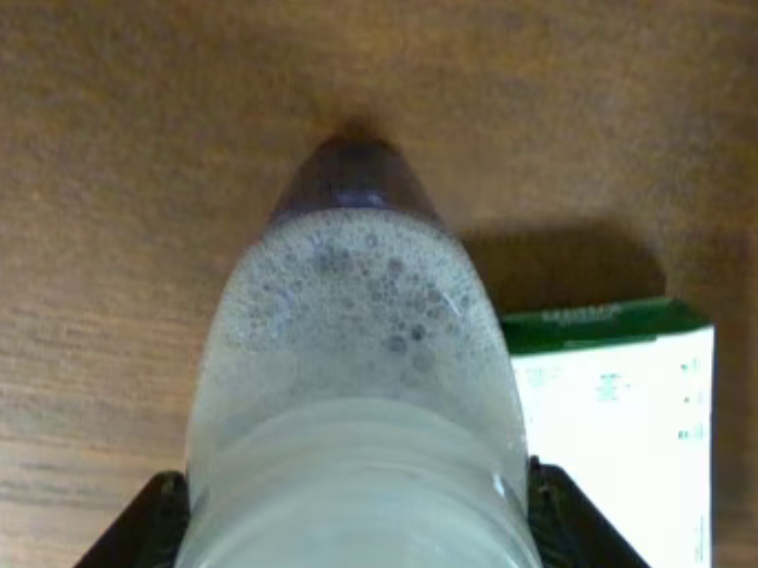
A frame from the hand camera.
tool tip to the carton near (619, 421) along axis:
3 in
